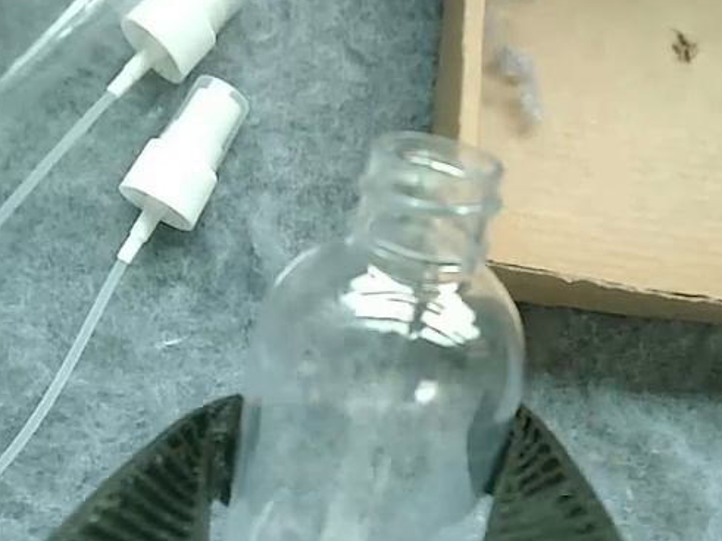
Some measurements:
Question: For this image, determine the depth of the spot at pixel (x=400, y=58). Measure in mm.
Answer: approximately 217 millimeters

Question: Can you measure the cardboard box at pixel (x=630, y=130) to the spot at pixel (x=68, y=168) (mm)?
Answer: approximately 175 millimeters

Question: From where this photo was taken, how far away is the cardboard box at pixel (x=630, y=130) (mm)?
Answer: approximately 219 millimeters

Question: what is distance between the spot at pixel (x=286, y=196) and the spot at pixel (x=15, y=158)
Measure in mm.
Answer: approximately 80 millimeters

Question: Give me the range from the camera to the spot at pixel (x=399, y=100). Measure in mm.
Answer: approximately 214 millimeters

